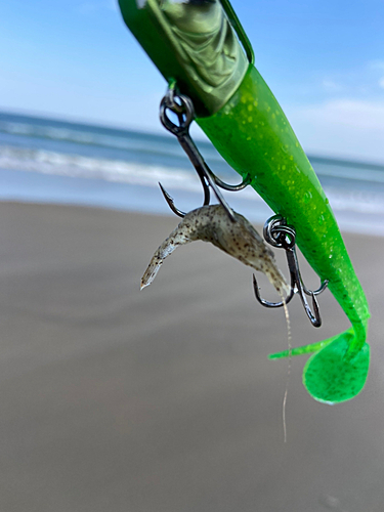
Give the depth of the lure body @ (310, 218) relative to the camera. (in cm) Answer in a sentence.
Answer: The depth is 14.3cm.
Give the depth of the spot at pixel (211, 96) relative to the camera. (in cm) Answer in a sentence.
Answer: The depth is 11.3cm.
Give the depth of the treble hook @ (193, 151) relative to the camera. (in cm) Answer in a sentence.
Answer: The depth is 11.7cm.
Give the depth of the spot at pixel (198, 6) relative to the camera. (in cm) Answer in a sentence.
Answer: The depth is 10.5cm.
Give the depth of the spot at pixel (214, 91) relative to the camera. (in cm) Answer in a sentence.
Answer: The depth is 11.2cm.
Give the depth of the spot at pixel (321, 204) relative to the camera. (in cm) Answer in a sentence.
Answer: The depth is 14.5cm.
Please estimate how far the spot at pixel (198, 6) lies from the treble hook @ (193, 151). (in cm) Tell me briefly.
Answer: Approximately 2.9cm.
